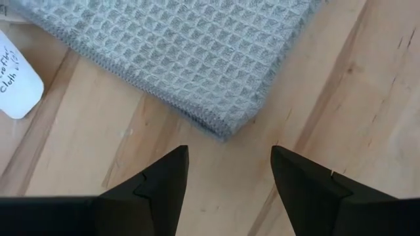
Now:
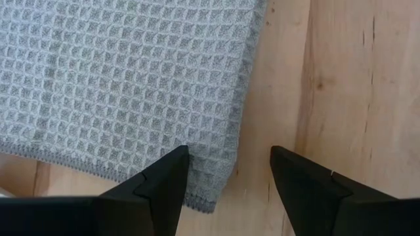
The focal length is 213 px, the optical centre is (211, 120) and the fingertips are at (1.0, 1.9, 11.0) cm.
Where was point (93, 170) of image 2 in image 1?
[122, 74]
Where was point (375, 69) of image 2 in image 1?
[400, 72]
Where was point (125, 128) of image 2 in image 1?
[167, 47]
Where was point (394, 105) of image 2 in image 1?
[402, 108]
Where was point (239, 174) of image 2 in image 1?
[256, 123]
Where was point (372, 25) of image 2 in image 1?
[411, 34]
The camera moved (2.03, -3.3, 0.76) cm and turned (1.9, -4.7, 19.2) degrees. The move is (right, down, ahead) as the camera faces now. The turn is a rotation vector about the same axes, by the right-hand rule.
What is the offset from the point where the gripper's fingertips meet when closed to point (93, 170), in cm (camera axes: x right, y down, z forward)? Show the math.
In image 1: (122, 74)
Lens distortion: small
Without the rotation = (122, 74) rotated by (-1.9, 4.7, -19.2) degrees = (133, 110)
Disparity in y = 110 - 170 = -60 px
Pixels from centre = 110 - 120 = -10 px
Depth = (focal length · move down - pixels from centre · move ahead) / disparity = (213 · (-3.3) - (-10) · 0.76) / (-60) = (-702.9 - (-7.6)) / (-60) = -695.3 / (-60) = 11.6 cm
Right of the camera = (x - centre x) · depth / focal length = (93 - 211) · 11.6 / 213 = -6.4 cm
Down from the camera = (y - centre y) · depth / focal length = (170 - 120) · 11.6 / 213 = 2.7 cm
From the fingertips = (right, down, depth) - fingertips = (-6.4, 2.7, 11.6) - (1.0, 1.9, 11.0) = (-7.4, 0.8, 0.6) cm
If I closed now, would that point be between the fingertips? no
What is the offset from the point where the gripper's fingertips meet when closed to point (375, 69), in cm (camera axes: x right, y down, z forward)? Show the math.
In image 1: (400, 72)
Lens distortion: small
Without the rotation = (400, 72) rotated by (-1.9, 4.7, -19.2) degrees = (403, 10)
Disparity in y = 10 - 69 = -59 px
Pixels from centre = 10 - 120 = -110 px
Depth = (focal length · move down - pixels from centre · move ahead) / disparity = (213 · (-3.3) - (-110) · 0.76) / (-59) = (-702.9 - (-83.6)) / (-59) = -619.3 / (-59) = 10.5 cm
Right of the camera = (x - centre x) · depth / focal length = (375 - 211) · 10.5 / 213 = 8.1 cm
Down from the camera = (y - centre y) · depth / focal length = (69 - 120) · 10.5 / 213 = -2.5 cm
From the fingertips = (right, down, depth) - fingertips = (8.1, -2.5, 10.5) - (1.0, 1.9, 11.0) = (7.1, -4.4, -0.5) cm
If I closed now, would that point be between the fingertips? no
